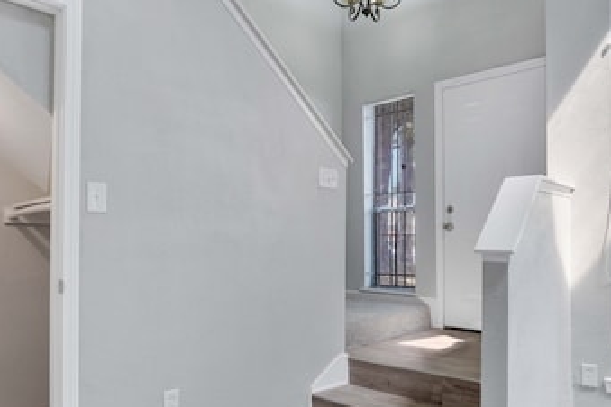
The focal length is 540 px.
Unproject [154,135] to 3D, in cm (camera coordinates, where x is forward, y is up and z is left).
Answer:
(243, 29, 65)

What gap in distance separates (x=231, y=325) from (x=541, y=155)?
8.07 feet

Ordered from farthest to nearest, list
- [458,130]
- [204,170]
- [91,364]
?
1. [458,130]
2. [204,170]
3. [91,364]

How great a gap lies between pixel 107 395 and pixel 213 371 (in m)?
0.53

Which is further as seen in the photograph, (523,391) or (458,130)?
(458,130)

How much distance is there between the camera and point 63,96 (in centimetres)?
217

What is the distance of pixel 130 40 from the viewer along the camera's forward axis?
7.87 ft

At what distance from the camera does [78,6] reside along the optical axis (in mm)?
2244

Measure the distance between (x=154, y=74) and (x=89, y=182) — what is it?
57 centimetres

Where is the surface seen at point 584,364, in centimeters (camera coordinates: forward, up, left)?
(270, -85, -148)

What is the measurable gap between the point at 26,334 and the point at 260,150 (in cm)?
170

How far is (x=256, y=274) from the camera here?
2830 mm

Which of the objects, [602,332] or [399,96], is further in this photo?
[399,96]

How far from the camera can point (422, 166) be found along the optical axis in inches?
175

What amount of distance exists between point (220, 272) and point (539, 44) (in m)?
2.79

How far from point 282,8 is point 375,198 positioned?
1.90 m

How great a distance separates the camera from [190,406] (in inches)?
98.1

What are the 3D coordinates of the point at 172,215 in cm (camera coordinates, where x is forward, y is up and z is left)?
(247, -6, 59)

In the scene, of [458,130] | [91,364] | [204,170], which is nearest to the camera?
[91,364]

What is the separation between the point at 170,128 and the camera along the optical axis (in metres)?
2.49

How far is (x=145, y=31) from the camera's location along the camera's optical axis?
2453mm

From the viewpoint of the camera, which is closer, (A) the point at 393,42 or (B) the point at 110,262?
(B) the point at 110,262

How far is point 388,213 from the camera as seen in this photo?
191 inches
